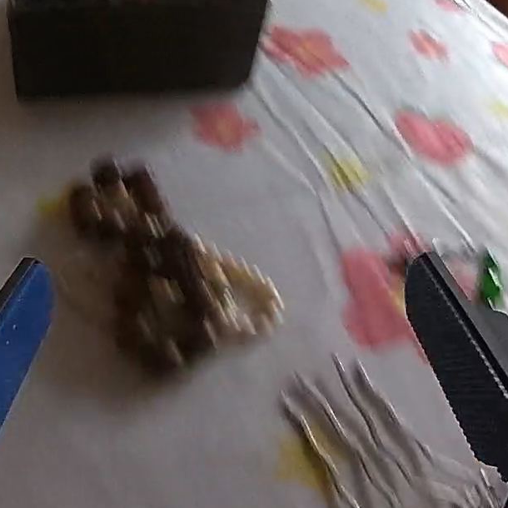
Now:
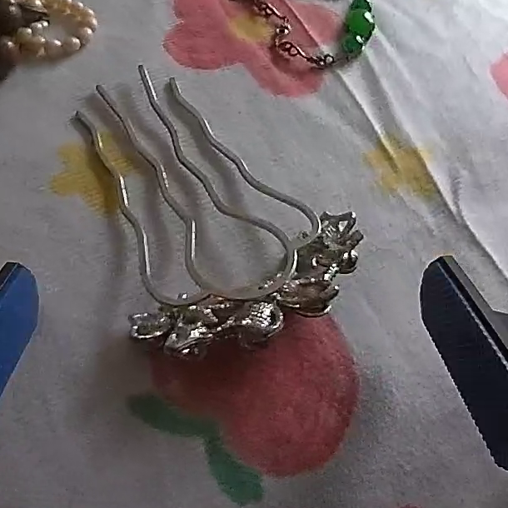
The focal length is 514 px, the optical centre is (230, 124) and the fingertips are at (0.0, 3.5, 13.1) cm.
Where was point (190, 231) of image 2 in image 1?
[393, 504]
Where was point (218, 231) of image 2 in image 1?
[410, 500]
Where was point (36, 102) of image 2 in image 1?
[239, 387]
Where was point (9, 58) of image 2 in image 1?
[206, 341]
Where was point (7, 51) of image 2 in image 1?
[205, 333]
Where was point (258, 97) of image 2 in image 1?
[424, 373]
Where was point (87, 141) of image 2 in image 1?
[297, 431]
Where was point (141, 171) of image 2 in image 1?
[347, 458]
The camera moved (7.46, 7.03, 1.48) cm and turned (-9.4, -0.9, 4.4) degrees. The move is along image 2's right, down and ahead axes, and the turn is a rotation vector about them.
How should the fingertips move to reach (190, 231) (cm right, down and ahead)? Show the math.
In image 1: (393, 504)
Lens distortion: too large to triangulate
Depth ≈ 13.4 cm
Right of the camera = (x - centre x) * depth / focal length = (190 - 230) * 13.4 / 514 = -1.0 cm
Down from the camera = (y - centre y) * depth / focal length = (231 - 124) * 13.4 / 514 = 2.8 cm
From the fingertips = (right, down, depth) - fingertips = (-1.0, 2.8, 13.4) - (0.0, 3.5, 13.1) = (-1.0, -0.7, 0.3) cm
Between the fingers? maybe
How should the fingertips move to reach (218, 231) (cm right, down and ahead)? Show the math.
In image 1: (410, 500)
Lens distortion: too large to triangulate
Depth ≈ 13.5 cm
Right of the camera = (x - centre x) * depth / focal length = (218 - 230) * 13.5 / 514 = -0.3 cm
Down from the camera = (y - centre y) * depth / focal length = (231 - 124) * 13.5 / 514 = 2.8 cm
From the fingertips = (right, down, depth) - fingertips = (-0.3, 2.8, 13.5) - (0.0, 3.5, 13.1) = (-0.3, -0.7, 0.4) cm
Between the fingers? maybe
